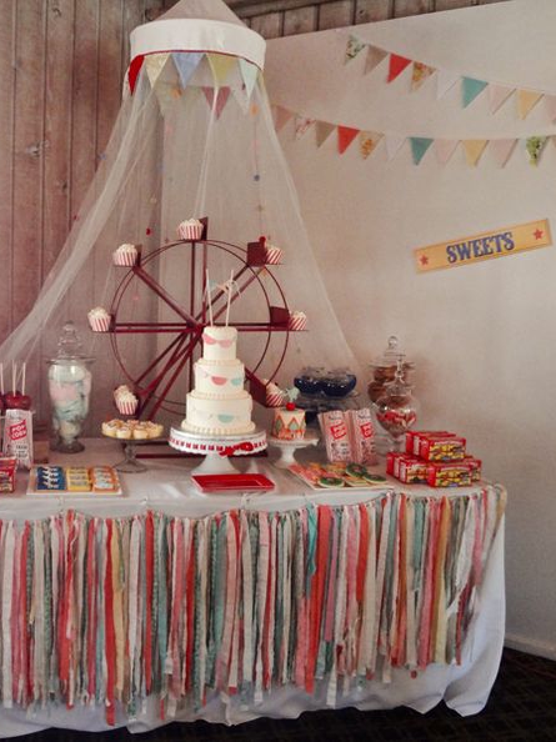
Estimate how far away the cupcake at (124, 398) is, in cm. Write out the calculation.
Edge pixels: (126, 384), (126, 417)
Actual size ≈ 9.9 cm
Apparent size = 417 - 384 = 33 px
Focal length ≈ 740 px
Depth = focal length · actual size / apparent size = 740 · 9.9 / 33 = 222.0 cm
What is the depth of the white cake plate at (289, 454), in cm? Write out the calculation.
Edge pixels: (268, 442), (318, 442)
Actual size ≈ 15.5 cm
Apparent size = 318 - 268 = 50 px
Depth = focal length · actual size / apparent size = 740 · 15.5 / 50 = 229.4 cm
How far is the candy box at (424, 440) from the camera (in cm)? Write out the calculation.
Edge pixels: (405, 435), (456, 436)
Actual size ≈ 15.8 cm
Apparent size = √((456 - 405)² + (436 - 435)²) = 51 px
Depth = focal length · actual size / apparent size = 740 · 15.8 / 51 = 229.3 cm
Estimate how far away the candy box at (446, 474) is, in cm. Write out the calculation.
Edge pixels: (426, 476), (472, 473)
Actual size ≈ 13.6 cm
Apparent size = √((472 - 426)² + (476 - 473)²) = 46 px
Depth = focal length · actual size / apparent size = 740 · 13.6 / 46 = 218.8 cm
